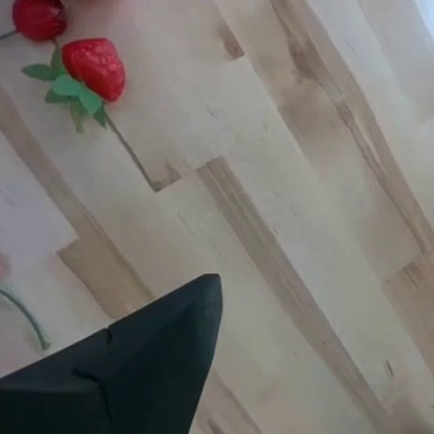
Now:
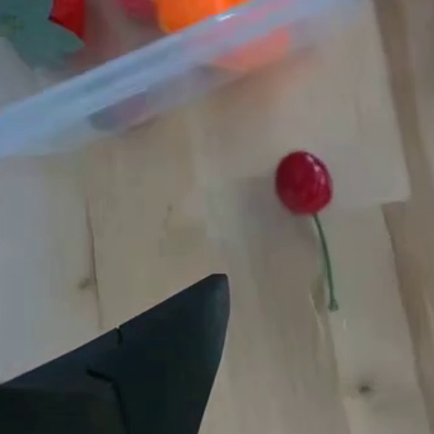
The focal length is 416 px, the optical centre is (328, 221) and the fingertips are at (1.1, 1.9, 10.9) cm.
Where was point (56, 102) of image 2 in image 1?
out of view
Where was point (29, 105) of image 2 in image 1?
out of view
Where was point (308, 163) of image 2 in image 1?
out of view
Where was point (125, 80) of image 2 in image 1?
out of view
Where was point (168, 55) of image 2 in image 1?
out of view
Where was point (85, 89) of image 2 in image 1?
out of view
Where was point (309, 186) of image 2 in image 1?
out of view
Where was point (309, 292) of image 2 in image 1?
[25, 342]
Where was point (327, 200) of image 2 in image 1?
out of view
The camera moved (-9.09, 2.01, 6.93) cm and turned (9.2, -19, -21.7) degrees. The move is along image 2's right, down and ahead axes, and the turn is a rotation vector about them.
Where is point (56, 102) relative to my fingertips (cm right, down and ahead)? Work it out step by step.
Same point in image 1: out of view, so can't triangulate
Depth ≈ 10.2 cm
Right of the camera ≈ -6.8 cm
Down from the camera ≈ -3.0 cm
Offset = (right, down, depth) − fingertips = (-6.8, -3.0, 10.2) − (1.1, 1.9, 10.9) = (-7.9, -4.9, -0.7) cm
If I closed now, would that point be between the fingertips? no
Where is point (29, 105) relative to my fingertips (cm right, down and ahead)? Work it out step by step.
Same point in image 1: out of view, so can't triangulate
Depth ≈ 10.1 cm
Right of the camera ≈ -7.4 cm
Down from the camera ≈ -2.9 cm
Offset = (right, down, depth) − fingertips = (-7.4, -2.9, 10.1) − (1.1, 1.9, 10.9) = (-8.5, -4.8, -0.8) cm
If I closed now, would that point be between the fingertips? no
